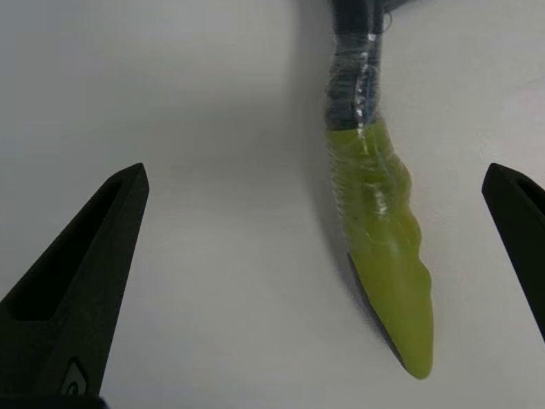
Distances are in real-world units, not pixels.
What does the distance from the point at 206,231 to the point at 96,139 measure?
6.3 cm

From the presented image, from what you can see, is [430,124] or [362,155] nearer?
[362,155]

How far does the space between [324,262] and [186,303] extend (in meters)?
0.070

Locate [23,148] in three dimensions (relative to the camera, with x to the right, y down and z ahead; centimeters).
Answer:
(-11.3, -2.5, 20.5)

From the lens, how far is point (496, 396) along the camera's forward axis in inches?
8.11

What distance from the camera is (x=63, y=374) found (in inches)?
2.85

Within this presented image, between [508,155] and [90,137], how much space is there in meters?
0.177

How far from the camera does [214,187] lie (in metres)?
0.197

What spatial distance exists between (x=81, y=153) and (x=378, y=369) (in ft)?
0.557

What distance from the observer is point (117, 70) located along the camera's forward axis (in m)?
0.188

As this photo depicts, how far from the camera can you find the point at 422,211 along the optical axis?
18.6 cm

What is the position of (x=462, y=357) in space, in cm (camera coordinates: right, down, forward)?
(8.8, 7.1, 20.3)

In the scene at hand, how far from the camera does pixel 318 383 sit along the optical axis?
21.8 cm

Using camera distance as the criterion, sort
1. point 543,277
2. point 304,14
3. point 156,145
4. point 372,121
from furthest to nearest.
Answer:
point 156,145 > point 304,14 > point 372,121 > point 543,277

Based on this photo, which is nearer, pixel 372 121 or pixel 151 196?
pixel 372 121

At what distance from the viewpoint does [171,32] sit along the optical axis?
18.0 centimetres

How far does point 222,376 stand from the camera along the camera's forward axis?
0.226 m

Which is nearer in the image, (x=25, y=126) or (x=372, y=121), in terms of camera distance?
(x=372, y=121)

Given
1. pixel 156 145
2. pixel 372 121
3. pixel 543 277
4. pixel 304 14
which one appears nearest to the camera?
pixel 543 277

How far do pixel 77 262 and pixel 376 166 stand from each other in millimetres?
99

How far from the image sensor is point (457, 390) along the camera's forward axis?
0.683ft

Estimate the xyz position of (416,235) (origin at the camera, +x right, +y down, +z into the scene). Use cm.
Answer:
(5.4, 1.2, 16.6)

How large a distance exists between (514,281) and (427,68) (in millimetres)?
99
